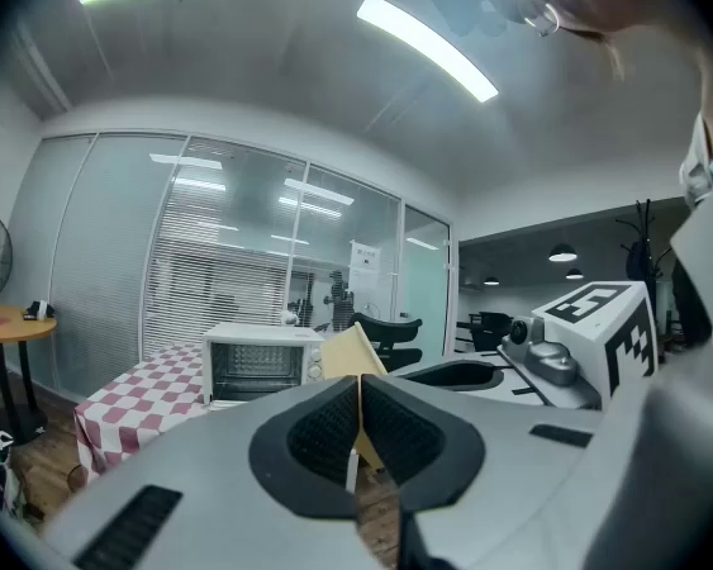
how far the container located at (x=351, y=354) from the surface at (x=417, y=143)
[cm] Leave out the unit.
281

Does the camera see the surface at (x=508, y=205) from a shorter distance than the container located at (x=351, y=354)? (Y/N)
N.

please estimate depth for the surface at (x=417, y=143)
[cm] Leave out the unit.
207

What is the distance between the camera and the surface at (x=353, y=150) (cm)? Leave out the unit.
172

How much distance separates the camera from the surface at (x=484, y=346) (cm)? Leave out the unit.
145

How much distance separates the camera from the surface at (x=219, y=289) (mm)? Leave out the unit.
1204

